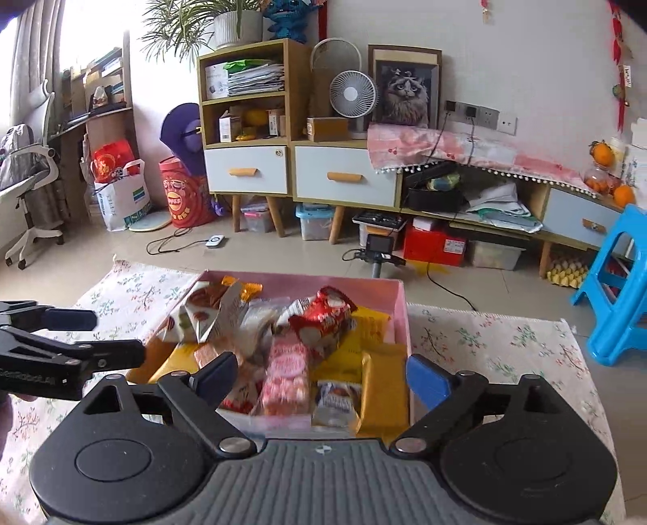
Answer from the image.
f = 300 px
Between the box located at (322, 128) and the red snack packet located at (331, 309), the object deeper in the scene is the box.
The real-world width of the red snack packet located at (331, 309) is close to 0.036 meters.
